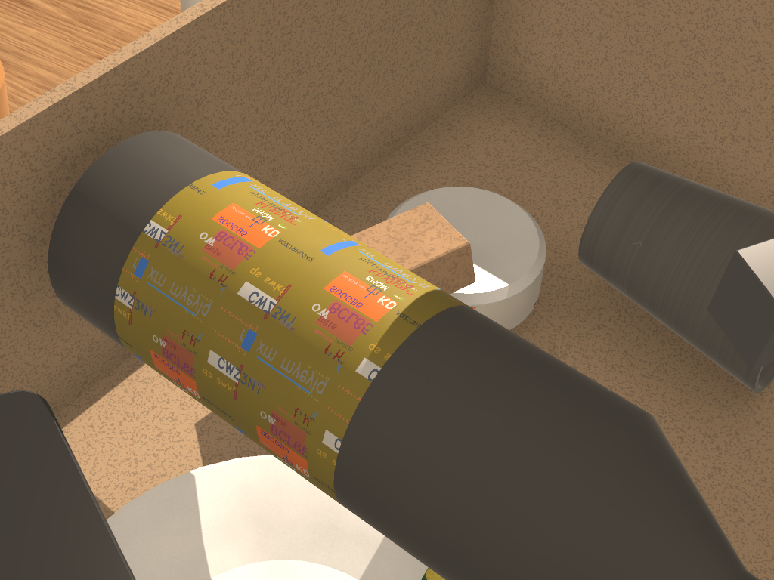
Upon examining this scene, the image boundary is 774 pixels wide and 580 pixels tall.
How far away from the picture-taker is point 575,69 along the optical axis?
712 mm

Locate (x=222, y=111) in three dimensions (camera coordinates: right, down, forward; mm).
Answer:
(-76, -83, 567)

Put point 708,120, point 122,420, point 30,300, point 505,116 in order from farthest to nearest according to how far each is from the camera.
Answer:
point 505,116
point 708,120
point 122,420
point 30,300

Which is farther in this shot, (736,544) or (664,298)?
(664,298)

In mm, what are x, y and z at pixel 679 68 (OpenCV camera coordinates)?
(158, -120, 662)

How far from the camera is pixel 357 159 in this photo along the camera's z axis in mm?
688

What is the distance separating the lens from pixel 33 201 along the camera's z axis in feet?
1.63

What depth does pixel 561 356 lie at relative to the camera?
2.024 ft

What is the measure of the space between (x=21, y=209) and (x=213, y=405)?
11.5 centimetres

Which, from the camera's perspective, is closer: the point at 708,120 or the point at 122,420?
the point at 122,420

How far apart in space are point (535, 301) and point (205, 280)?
0.23 m

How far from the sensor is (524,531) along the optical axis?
388mm

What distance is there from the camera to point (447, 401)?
0.41 meters

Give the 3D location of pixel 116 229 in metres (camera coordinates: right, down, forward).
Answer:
(-0.105, -0.023, 0.473)

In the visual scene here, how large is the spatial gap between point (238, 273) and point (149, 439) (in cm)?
15.7

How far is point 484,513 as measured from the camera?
395 mm

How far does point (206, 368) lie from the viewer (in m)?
0.45

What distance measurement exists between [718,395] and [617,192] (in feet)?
0.37

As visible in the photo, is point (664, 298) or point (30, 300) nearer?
point (30, 300)

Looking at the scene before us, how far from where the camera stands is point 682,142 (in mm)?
690

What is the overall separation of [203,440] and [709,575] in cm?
26.6

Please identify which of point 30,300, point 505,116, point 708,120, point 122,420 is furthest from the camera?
point 505,116
